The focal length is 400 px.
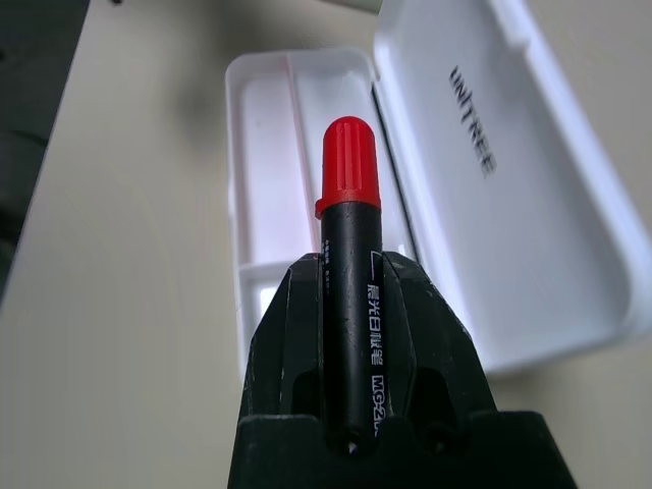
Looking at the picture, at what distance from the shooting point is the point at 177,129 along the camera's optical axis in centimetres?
22.9

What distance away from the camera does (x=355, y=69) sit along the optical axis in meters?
0.24

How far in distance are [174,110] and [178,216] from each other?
2.81 inches

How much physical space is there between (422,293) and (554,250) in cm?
4.8

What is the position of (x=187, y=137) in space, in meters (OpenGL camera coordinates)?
(-0.074, 0.061, -0.227)

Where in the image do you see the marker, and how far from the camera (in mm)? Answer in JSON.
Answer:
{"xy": [351, 256], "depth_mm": 108}

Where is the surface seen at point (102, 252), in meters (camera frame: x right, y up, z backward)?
(-0.107, -0.004, -0.197)

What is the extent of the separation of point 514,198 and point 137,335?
0.17m

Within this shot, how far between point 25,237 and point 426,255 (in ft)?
0.64

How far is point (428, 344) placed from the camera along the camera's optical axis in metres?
0.08

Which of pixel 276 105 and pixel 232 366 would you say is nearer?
pixel 232 366

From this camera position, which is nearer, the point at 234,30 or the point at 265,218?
the point at 265,218

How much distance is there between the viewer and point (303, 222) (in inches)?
8.01

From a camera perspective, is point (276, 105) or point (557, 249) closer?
point (557, 249)

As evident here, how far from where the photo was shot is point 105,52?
0.829ft

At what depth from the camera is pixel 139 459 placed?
0.526 feet

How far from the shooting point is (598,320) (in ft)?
0.32

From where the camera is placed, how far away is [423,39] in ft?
0.62
